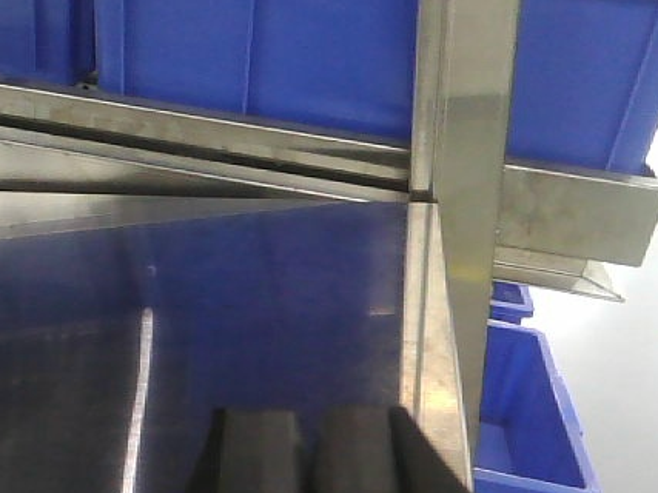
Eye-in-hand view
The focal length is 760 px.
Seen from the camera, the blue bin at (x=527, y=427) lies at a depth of 126.1 centimeters.
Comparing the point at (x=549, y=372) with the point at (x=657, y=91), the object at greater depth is the point at (x=549, y=372).
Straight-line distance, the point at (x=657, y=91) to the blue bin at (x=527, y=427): 80.2 centimeters.
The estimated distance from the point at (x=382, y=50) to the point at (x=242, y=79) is 11.0 centimeters.
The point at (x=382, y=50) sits 56.1 centimeters from the camera.
